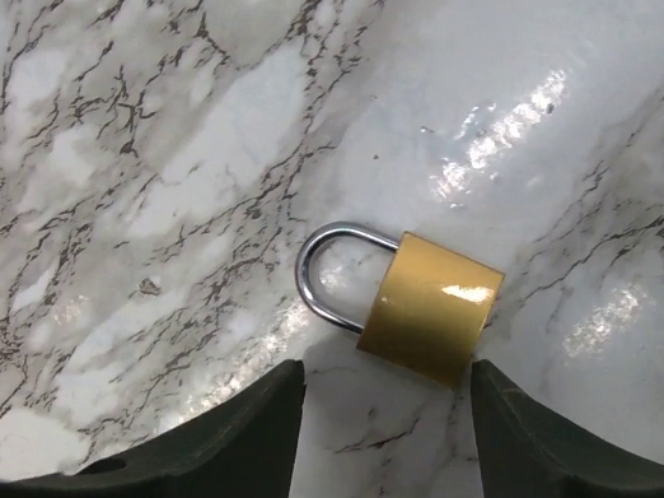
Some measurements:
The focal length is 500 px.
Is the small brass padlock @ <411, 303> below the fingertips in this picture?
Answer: no
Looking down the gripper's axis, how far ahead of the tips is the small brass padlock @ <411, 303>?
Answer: around 0.9 centimetres
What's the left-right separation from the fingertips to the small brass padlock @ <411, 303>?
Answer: right: 0.7 centimetres
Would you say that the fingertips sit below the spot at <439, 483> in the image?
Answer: no
